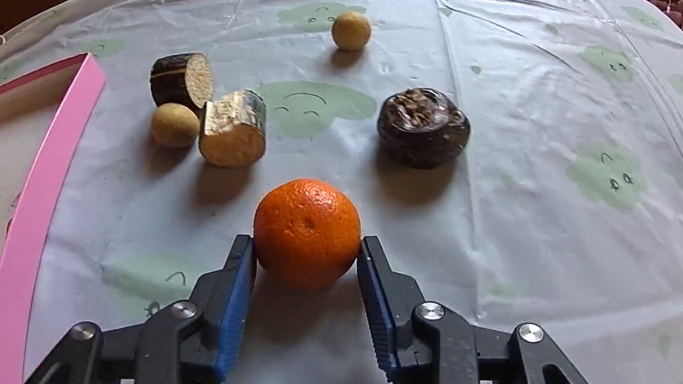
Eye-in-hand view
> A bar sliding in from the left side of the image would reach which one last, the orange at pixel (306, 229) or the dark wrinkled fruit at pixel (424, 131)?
the dark wrinkled fruit
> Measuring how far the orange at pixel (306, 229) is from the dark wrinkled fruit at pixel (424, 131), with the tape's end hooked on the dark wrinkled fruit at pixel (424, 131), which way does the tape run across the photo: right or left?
left
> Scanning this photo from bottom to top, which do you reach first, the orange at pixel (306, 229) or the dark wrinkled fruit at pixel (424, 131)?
the orange
